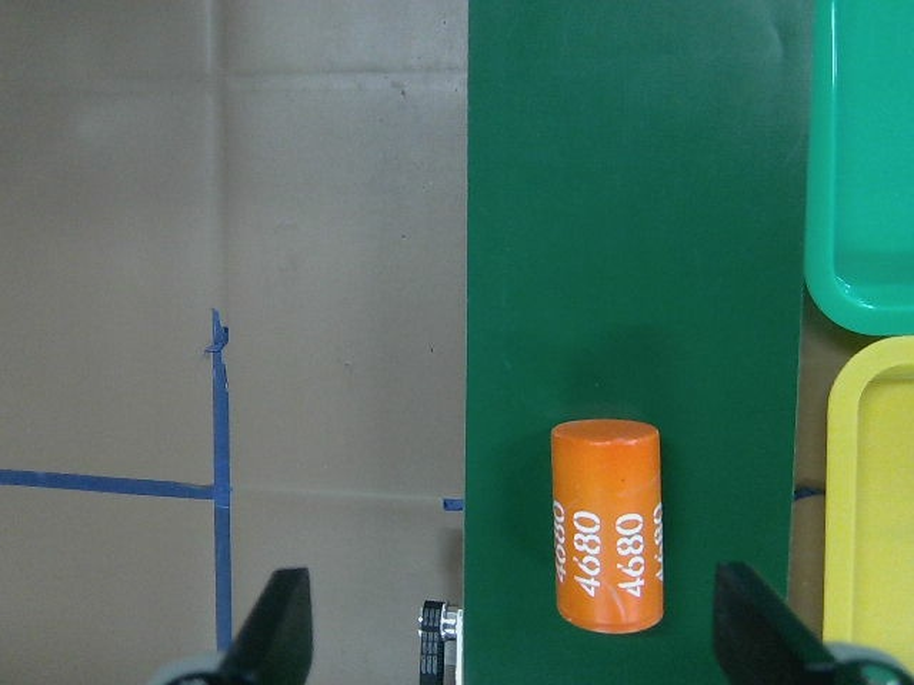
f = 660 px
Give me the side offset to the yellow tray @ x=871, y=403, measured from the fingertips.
208 mm right.

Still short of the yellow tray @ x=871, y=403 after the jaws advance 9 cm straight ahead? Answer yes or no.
Yes.

